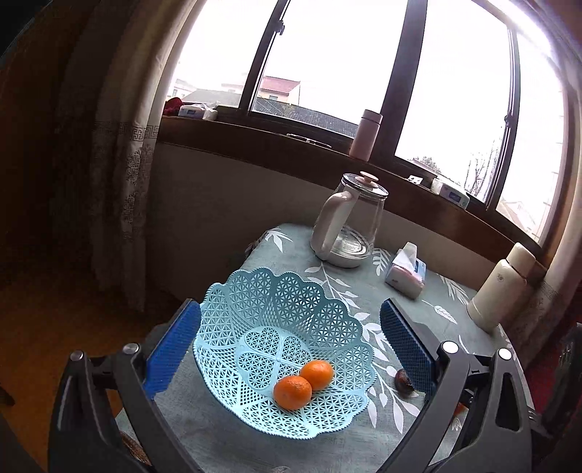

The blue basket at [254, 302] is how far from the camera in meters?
0.283 m.
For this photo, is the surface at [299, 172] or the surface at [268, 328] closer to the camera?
The surface at [268, 328].
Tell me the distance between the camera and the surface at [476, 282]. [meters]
0.640 m.
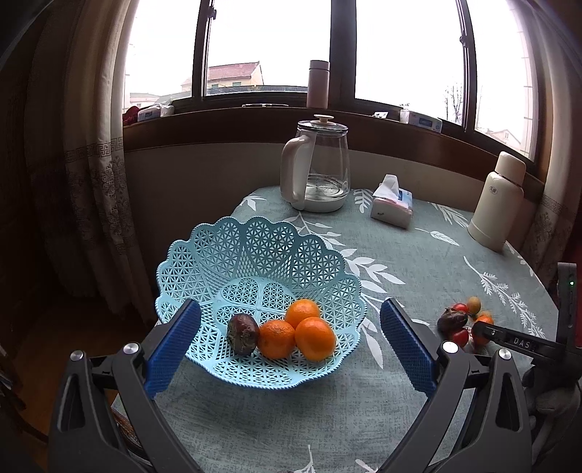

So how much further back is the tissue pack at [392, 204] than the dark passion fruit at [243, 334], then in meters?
0.261 m.
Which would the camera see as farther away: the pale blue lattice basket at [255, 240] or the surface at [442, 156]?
The surface at [442, 156].
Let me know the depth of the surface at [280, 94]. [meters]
0.674 m.
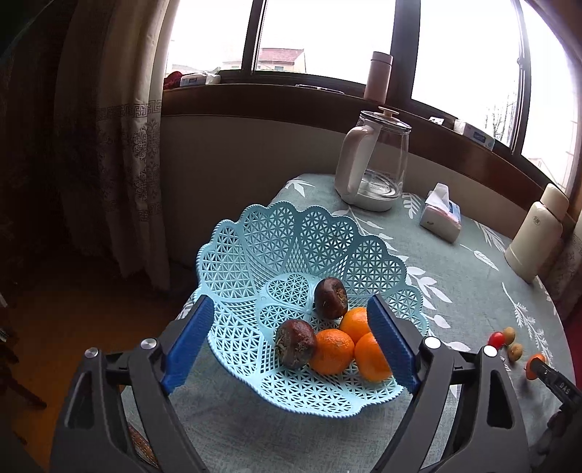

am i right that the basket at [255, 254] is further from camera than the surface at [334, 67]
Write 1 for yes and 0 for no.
0
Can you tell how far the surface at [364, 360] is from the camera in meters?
0.144 m.
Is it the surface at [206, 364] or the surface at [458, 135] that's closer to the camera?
The surface at [206, 364].
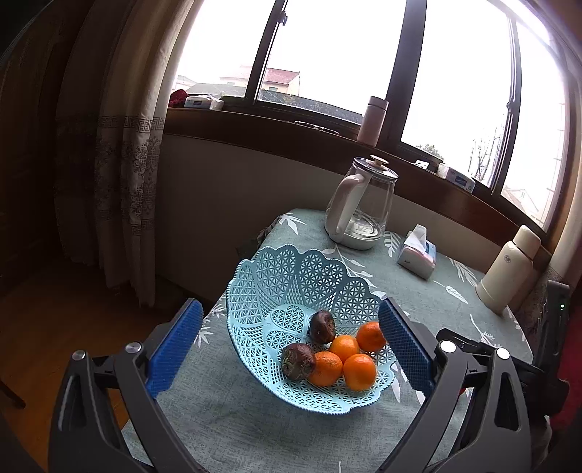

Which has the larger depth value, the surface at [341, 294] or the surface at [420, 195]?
The surface at [420, 195].
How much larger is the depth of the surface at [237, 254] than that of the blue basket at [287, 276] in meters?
0.567 m.
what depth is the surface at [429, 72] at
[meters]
0.556 m.
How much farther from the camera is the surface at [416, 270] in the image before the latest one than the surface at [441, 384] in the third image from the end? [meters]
0.252 m.
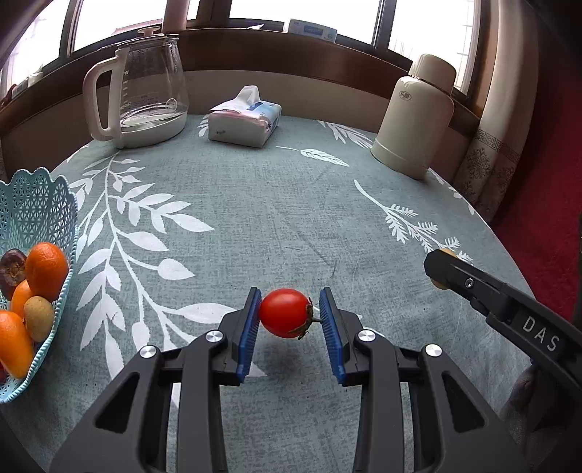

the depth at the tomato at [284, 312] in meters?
0.105 m.
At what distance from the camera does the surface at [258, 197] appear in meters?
0.224 m.
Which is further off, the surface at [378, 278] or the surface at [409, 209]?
The surface at [409, 209].
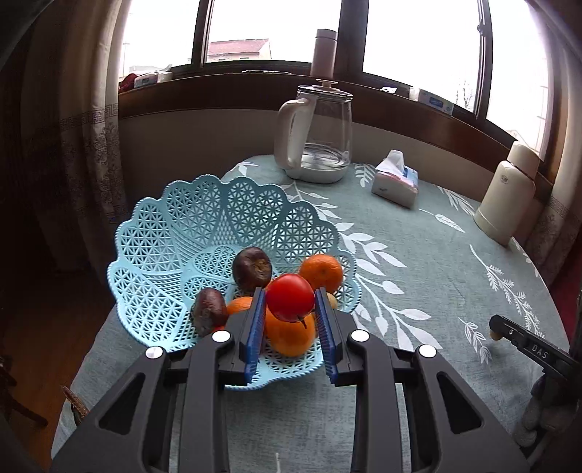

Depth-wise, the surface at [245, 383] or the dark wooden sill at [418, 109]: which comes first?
The surface at [245, 383].
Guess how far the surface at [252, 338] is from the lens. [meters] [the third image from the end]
0.221 m.
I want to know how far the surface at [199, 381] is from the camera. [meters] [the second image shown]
0.166 m.
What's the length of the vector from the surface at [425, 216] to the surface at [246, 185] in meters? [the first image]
0.597 m.
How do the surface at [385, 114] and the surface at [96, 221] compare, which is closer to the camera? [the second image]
The surface at [385, 114].
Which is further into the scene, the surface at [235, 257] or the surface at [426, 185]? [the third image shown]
The surface at [426, 185].
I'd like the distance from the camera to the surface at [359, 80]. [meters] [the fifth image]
0.481 m.
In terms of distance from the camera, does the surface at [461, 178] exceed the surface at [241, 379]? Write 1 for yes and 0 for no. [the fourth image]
1
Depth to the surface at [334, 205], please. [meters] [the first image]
0.407 m.
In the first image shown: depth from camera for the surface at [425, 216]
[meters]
0.627 m.
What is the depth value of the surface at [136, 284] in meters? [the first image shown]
0.838 m.
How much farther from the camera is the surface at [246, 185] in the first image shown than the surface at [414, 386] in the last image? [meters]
0.659 m.
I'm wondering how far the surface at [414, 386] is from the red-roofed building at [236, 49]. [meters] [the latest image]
0.937 m.
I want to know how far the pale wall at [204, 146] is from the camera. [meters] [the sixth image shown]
0.647 m.
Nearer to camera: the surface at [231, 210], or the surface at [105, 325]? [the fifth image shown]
The surface at [105, 325].
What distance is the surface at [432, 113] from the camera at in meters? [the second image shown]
0.646 m.
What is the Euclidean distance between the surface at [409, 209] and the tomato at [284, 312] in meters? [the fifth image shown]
0.244 m.
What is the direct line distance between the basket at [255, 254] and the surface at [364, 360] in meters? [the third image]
0.144 m.
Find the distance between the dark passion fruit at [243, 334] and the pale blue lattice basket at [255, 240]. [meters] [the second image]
0.144 m.
